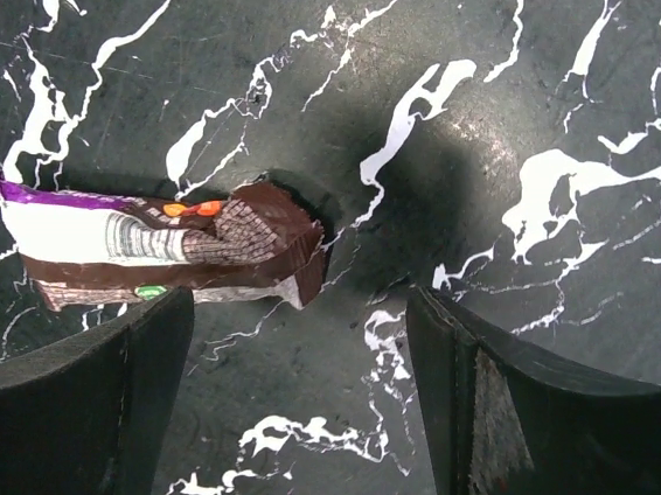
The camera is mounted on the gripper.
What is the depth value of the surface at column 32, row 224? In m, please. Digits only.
0.158
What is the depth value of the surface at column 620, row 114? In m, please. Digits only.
0.145
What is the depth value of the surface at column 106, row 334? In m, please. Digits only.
0.096
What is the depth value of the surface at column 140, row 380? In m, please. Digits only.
0.102
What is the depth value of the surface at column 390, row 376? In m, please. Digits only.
0.185
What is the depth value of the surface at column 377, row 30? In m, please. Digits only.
0.148
